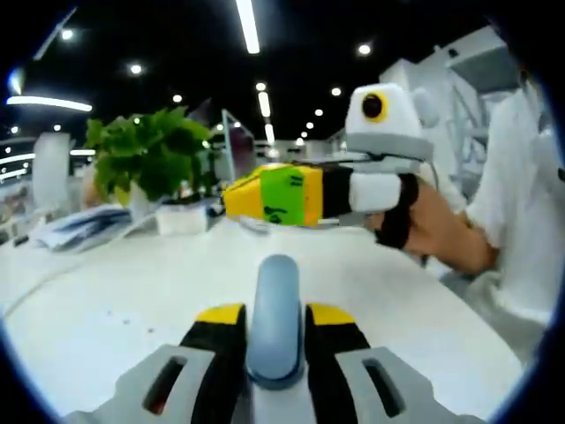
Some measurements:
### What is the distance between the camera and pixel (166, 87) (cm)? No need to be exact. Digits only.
251

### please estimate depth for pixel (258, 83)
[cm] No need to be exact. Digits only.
305

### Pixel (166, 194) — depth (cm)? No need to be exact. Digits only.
33

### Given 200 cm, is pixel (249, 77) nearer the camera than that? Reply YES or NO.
NO

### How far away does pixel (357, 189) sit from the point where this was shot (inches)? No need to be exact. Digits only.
4

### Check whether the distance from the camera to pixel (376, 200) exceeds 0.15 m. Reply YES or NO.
NO

